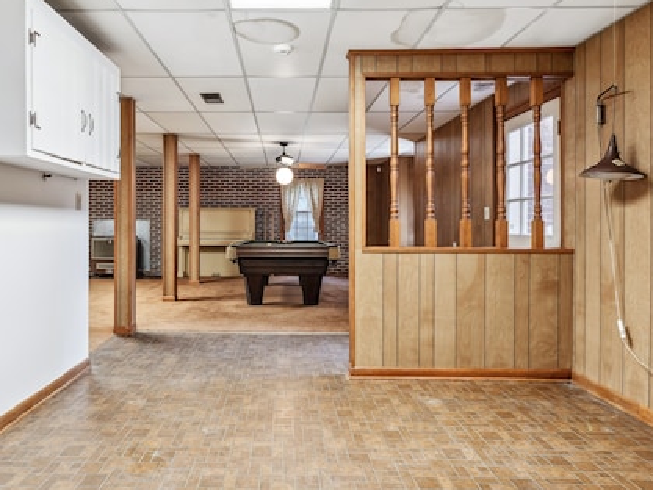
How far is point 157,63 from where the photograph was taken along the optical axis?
12.6ft

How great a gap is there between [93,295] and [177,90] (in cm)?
442

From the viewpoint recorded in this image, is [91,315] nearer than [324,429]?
No

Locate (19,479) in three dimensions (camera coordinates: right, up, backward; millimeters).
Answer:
(-1342, -1027, -2165)

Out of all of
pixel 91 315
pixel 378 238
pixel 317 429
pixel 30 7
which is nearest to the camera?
pixel 30 7

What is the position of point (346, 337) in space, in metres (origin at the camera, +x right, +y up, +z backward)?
(0.18, -0.91, -5.18)

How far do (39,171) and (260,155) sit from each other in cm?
643

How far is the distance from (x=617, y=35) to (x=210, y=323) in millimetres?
4492

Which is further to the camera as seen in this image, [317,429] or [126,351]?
[126,351]

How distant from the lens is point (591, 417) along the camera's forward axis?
3214 mm

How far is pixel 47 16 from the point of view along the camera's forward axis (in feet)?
8.00

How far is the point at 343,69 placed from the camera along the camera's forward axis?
4150mm

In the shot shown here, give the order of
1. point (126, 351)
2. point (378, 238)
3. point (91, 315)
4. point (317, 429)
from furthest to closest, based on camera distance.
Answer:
point (378, 238)
point (91, 315)
point (126, 351)
point (317, 429)

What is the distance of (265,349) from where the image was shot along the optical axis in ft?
15.1

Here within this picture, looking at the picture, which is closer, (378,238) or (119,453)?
(119,453)

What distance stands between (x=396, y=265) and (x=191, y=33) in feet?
6.99

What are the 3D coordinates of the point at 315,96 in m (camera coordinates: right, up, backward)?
(-0.12, 1.47, -5.03)

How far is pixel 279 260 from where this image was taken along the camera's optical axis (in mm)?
6867

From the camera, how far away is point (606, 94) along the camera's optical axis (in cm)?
339

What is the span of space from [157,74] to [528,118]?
126 inches

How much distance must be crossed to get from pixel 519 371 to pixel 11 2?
12.7 ft

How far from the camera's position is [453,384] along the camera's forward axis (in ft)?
12.3

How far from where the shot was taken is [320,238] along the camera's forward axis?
1102 cm
